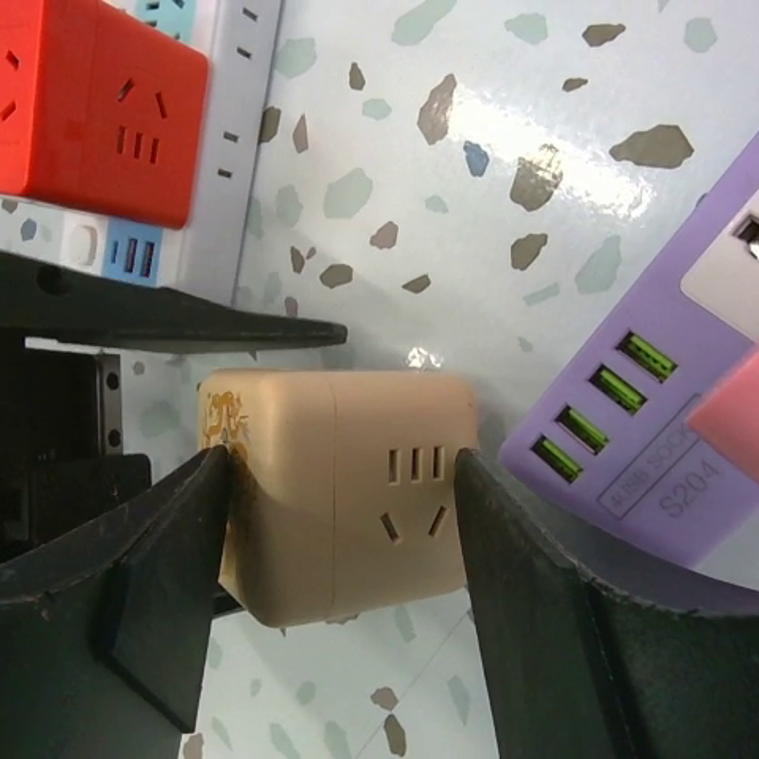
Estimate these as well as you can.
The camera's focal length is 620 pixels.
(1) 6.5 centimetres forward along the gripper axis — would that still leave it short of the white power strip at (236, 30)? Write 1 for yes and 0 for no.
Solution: 1
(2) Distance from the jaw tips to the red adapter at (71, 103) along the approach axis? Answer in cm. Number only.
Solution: 9.0
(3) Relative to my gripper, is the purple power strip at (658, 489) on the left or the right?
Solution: right
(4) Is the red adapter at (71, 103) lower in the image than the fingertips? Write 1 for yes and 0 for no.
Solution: 0
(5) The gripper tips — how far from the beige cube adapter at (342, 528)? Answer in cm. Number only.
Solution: 1.6
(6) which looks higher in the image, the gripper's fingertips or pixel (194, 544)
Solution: the gripper's fingertips
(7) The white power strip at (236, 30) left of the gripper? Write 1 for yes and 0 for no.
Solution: 1
